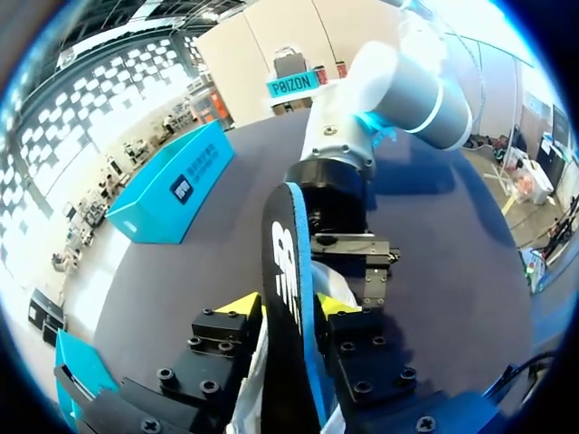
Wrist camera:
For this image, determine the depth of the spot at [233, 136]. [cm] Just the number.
75.1
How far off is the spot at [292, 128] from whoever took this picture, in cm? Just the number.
58.7
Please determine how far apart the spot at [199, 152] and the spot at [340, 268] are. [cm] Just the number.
44.0
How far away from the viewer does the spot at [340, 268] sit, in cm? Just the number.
23.0
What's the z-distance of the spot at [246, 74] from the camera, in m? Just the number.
1.747
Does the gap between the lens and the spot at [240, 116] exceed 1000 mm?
Yes
